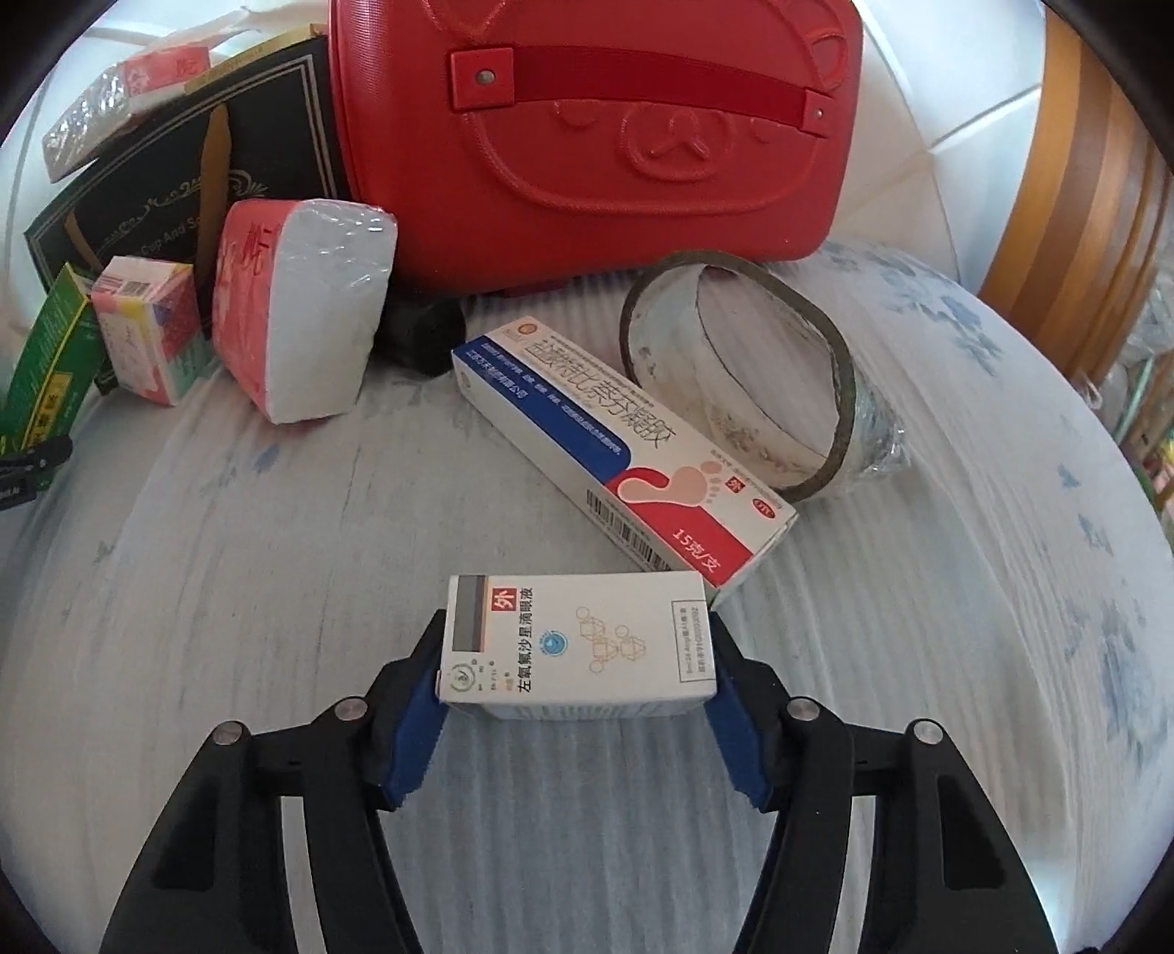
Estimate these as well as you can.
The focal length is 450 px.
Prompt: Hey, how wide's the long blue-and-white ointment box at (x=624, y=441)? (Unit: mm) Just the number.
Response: 43

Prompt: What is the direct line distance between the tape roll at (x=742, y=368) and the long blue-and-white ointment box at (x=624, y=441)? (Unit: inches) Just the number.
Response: 3.7

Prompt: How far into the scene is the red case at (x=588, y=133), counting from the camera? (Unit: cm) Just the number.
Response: 14.8

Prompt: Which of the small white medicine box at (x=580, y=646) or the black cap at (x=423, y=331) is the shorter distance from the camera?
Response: small white medicine box

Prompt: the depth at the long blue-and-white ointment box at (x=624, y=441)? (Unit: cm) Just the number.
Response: 13.6

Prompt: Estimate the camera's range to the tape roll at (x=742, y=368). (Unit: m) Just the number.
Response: 0.194

